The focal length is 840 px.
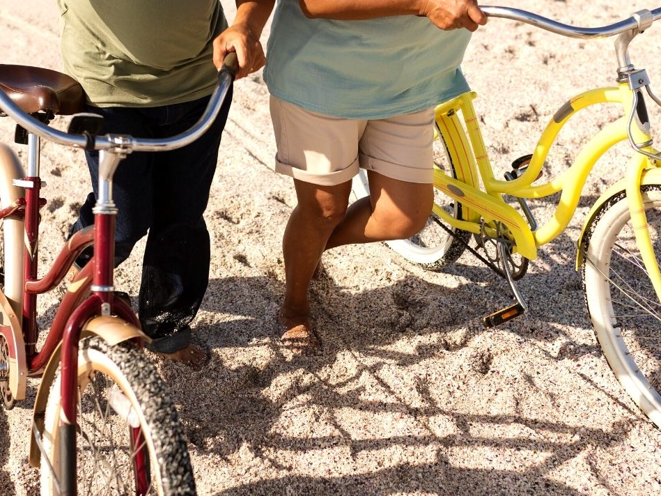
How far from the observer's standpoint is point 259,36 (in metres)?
2.24

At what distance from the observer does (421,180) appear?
2.92m

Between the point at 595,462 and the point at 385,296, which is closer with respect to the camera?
the point at 595,462

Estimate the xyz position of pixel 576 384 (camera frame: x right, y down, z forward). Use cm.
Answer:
(89, 49, 304)

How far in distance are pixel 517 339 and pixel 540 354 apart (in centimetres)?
11

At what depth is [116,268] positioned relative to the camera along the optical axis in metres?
3.70

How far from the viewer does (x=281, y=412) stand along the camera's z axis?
115 inches

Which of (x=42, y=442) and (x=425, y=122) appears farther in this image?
(x=425, y=122)

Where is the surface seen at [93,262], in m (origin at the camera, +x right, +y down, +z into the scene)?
(-0.53, 0.03, 1.89)

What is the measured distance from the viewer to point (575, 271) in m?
3.69

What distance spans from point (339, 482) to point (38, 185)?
1.27m

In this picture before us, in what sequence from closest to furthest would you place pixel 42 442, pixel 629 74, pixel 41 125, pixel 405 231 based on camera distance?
pixel 41 125
pixel 42 442
pixel 629 74
pixel 405 231

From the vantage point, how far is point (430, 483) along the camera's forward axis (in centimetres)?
261

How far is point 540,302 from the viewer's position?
3485 millimetres

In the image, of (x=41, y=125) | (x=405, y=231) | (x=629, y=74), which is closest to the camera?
(x=41, y=125)

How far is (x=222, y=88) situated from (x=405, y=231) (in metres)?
1.20

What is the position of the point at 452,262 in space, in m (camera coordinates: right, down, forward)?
(0.53, 0.07, 3.70)

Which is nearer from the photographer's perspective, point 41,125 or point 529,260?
point 41,125

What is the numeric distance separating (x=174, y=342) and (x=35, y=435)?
1.08 m

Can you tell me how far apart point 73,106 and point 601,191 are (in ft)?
9.16

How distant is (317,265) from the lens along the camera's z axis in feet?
11.0

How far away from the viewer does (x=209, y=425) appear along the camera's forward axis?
2845 mm

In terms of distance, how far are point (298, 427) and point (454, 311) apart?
923 millimetres
